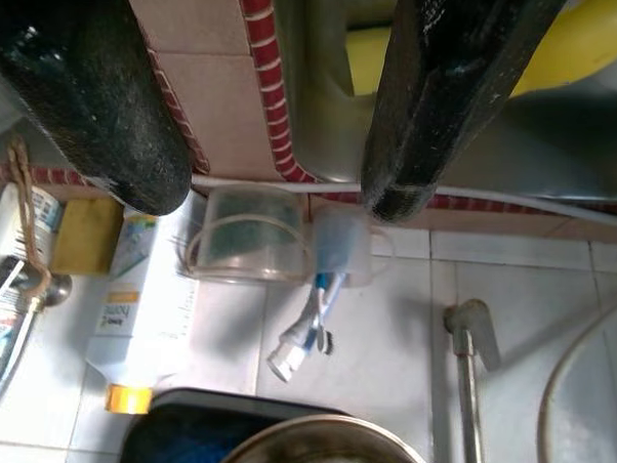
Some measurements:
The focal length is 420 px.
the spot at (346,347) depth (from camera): 18.2 inches
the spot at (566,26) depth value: 12.6 inches
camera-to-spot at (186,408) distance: 16.2 inches
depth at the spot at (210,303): 19.0 inches
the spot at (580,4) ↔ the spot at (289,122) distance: 9.3 inches
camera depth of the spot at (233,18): 9.3 inches
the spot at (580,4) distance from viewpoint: 12.3 inches
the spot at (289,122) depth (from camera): 13.4 inches
